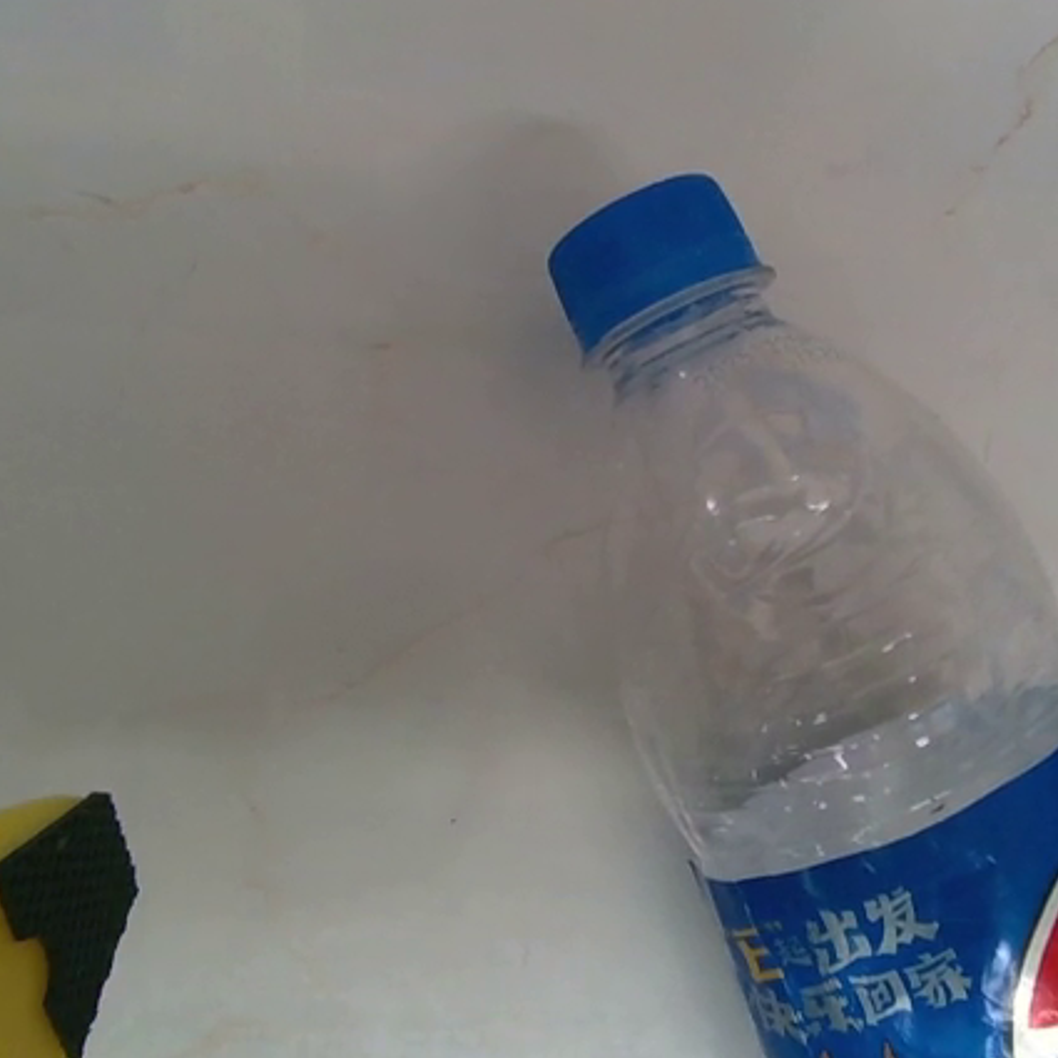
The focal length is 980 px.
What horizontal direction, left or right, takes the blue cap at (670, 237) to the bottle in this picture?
right
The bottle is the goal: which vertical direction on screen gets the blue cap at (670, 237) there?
down
